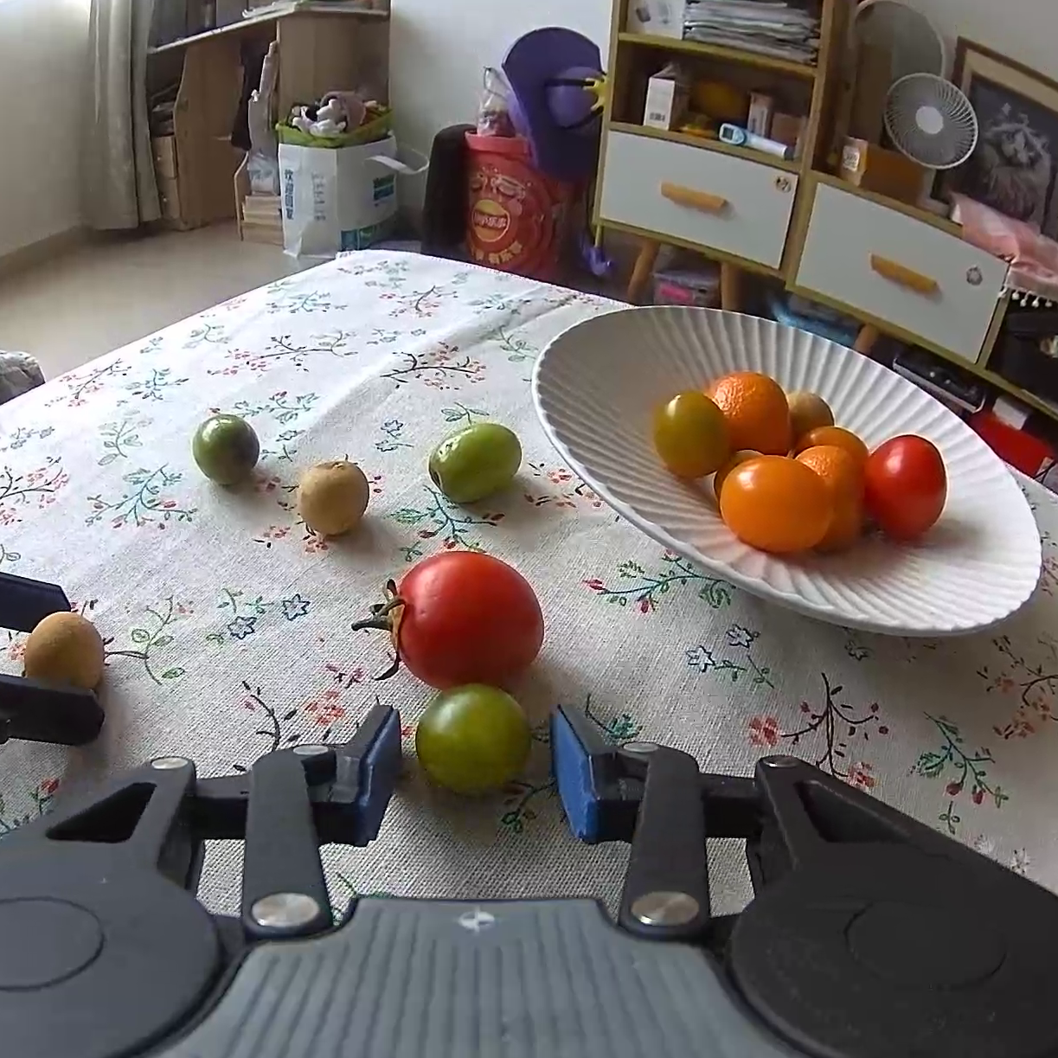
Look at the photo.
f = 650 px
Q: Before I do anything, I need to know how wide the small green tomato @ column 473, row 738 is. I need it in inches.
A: 1.1 in.
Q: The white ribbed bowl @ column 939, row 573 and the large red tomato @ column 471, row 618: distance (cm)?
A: 16.2 cm.
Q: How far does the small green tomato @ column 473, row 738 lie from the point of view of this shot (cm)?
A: 14.3 cm.
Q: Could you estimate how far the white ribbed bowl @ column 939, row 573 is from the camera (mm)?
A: 179 mm.
